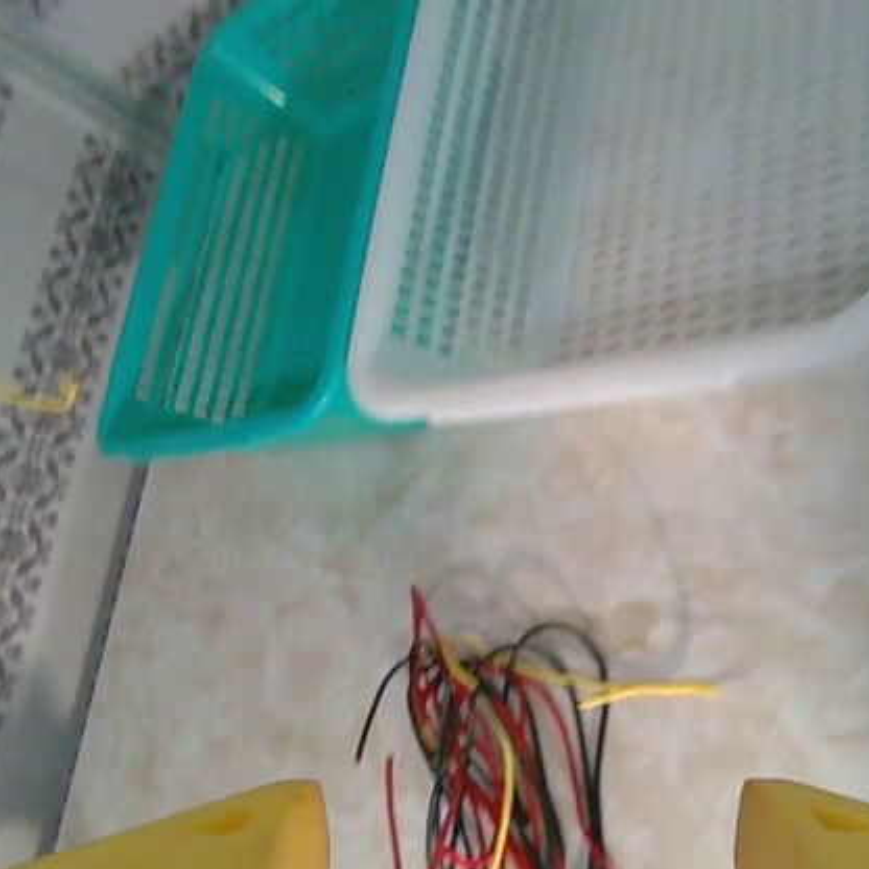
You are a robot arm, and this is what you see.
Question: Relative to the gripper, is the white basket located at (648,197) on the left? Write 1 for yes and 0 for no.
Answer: 0

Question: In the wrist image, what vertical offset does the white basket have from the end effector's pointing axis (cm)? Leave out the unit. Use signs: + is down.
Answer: -3.3

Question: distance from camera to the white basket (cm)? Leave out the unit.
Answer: 43.6

